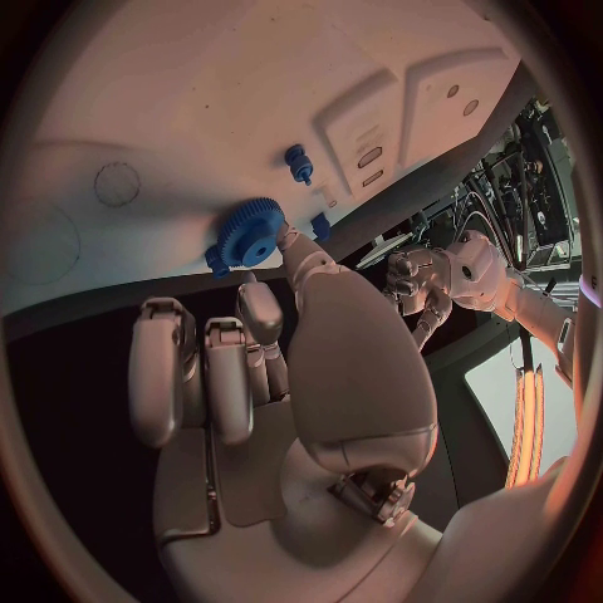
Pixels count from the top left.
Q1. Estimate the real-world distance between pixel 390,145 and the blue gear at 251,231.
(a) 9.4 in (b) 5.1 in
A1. b

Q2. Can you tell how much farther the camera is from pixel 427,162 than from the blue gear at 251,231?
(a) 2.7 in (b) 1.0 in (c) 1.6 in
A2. c

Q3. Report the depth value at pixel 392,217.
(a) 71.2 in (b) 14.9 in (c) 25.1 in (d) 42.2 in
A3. b

